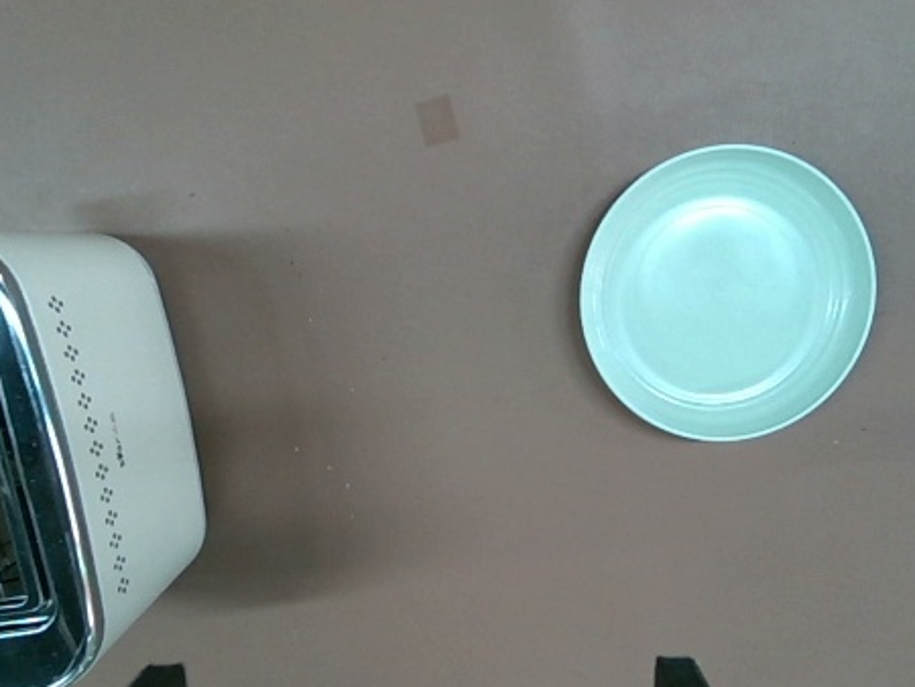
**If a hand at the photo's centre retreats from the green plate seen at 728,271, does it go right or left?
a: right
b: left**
b

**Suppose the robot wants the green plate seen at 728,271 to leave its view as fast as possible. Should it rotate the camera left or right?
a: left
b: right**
a

